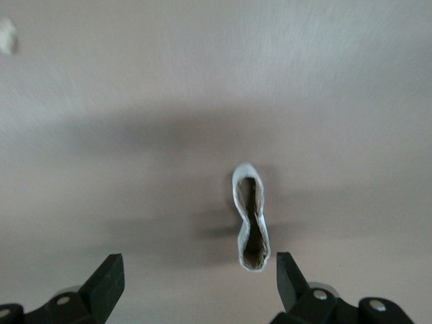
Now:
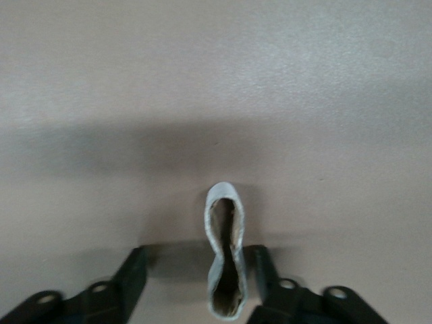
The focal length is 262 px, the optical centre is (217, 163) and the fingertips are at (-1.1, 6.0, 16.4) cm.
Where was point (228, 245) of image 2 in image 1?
[252, 213]
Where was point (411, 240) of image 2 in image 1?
[405, 200]
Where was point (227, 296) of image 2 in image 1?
[253, 255]
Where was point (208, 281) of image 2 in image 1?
[238, 241]
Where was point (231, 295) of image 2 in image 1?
[257, 254]
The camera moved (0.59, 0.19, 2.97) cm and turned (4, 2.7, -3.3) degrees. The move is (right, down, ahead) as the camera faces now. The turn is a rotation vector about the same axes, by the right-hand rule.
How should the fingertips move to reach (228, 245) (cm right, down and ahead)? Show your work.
In image 1: (252, 213)
Lens distortion: small
With the camera's turn undone = (252, 213) rotated by (-4, -2.7, 3.3) degrees = (236, 234)
Disparity in y = 234 - 245 = -11 px
Pixels from centre = 234 - 163 = 71 px
Depth = (focal length * move down - pixels from centre * move ahead) / disparity = (262 * 0.19 - 71 * 2.97) / (-11) = (49.78 - 210.87) / (-11) = -161.09 / (-11) = 14.6 cm
Right of the camera = (x - centre x) * depth / focal length = (228 - 217) * 14.6 / 262 = 0.6 cm
Down from the camera = (y - centre y) * depth / focal length = (245 - 163) * 14.6 / 262 = 4.6 cm
Offset = (right, down, depth) - fingertips = (0.6, 4.6, 14.6) - (-1.1, 6.0, 16.4) = (1.7, -1.4, -1.8) cm
If I closed now, would that point be between the fingertips? maybe
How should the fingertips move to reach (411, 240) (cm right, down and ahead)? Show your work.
In image 1: (405, 200)
Lens distortion: small
With the camera's turn undone = (405, 200) rotated by (-4, -2.7, 3.3) degrees = (386, 228)
Disparity in x = 386 - 411 = -25 px
Pixels from centre = 386 - 217 = 169 px
Depth = (focal length * move right - pixels from centre * move ahead) / disparity = (262 * 0.59 - 169 * 2.97) / (-25) = (154.58 - 501.93) / (-25) = -347.35 / (-25) = 13.9 cm
Right of the camera ~ 10.4 cm
Down from the camera ~ 4.2 cm
Offset = (right, down, depth) - fingertips = (10.4, 4.2, 13.9) - (-1.1, 6.0, 16.4) = (11.5, -1.8, -2.5) cm
If I closed now, would that point be between the fingertips? no
